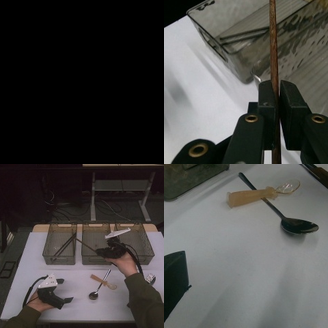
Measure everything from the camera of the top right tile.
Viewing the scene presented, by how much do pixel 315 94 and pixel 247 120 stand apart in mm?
188

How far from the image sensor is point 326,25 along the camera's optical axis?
0.759 feet

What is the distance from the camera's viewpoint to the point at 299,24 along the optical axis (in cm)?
24.5

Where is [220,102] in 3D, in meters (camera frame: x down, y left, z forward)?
(0.033, 0.041, 0.262)

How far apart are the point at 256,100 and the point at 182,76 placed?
6.18 inches

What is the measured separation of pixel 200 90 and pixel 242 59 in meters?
0.110

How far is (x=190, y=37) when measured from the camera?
0.376 metres

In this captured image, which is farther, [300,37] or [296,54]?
[296,54]

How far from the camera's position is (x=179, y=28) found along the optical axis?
1.342 feet

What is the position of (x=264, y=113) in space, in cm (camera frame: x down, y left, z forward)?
(1.5, -0.9, 7.5)

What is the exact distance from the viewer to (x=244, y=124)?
0.217ft

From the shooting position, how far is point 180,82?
0.308 m

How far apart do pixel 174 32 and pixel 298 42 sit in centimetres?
31.7

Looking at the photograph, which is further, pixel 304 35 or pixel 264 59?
pixel 304 35

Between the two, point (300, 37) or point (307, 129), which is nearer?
point (307, 129)

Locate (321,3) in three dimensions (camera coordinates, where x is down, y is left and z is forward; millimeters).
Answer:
(-127, -123, 247)

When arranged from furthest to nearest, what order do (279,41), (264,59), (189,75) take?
(189,75) → (279,41) → (264,59)

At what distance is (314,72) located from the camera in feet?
0.813

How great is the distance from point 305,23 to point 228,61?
13.9 cm

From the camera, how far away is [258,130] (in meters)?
0.062

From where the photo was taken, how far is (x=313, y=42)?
0.786ft

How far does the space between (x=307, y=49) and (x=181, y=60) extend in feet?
0.818

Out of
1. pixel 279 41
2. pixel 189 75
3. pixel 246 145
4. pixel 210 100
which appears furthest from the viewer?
pixel 189 75
